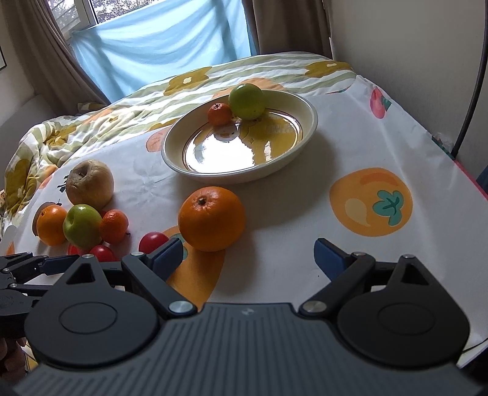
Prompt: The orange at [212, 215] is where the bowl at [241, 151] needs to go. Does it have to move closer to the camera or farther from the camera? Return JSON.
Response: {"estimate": "closer"}

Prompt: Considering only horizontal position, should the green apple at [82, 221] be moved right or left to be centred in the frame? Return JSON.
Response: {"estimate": "right"}

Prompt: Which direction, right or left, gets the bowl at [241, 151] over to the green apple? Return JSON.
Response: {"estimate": "left"}

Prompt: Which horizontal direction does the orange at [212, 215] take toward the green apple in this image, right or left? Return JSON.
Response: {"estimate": "left"}

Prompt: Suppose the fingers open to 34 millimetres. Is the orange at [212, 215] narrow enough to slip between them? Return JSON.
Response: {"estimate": false}

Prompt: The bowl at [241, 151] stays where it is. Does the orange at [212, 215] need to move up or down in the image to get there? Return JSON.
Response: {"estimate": "up"}

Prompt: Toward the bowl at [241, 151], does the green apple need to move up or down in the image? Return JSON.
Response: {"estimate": "up"}

